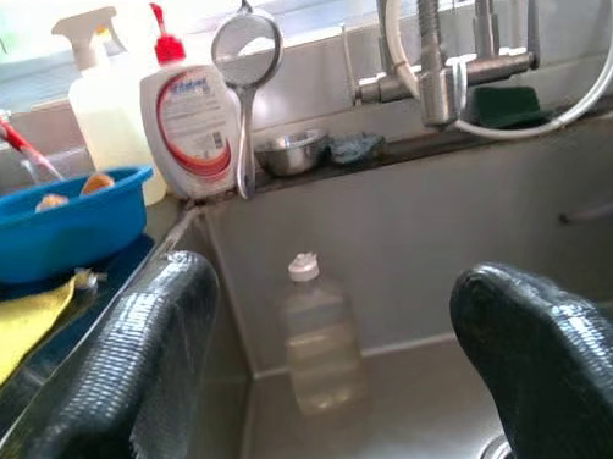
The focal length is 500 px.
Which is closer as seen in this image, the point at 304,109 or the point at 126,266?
the point at 126,266

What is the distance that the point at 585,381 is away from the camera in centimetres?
6.2

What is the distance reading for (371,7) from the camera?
58.8 cm

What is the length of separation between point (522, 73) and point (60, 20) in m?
0.479

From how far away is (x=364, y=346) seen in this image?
1.865 feet

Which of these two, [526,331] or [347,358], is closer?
[526,331]

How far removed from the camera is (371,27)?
518mm

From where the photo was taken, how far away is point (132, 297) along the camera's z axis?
2.92 inches

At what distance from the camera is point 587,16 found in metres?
0.517

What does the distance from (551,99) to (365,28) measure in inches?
8.55

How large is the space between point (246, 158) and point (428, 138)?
19.0 centimetres

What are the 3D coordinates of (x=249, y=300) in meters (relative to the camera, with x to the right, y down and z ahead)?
(-0.064, 0.080, 0.544)

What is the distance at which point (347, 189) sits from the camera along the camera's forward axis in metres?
0.510

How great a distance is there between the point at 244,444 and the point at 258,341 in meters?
0.119

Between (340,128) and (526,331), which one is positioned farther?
(340,128)

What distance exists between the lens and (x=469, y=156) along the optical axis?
503 mm

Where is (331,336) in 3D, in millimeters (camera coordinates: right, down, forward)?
(25, 107, 489)

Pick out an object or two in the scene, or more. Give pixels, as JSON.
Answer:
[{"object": "clear plastic bottle", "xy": [319, 349]}]
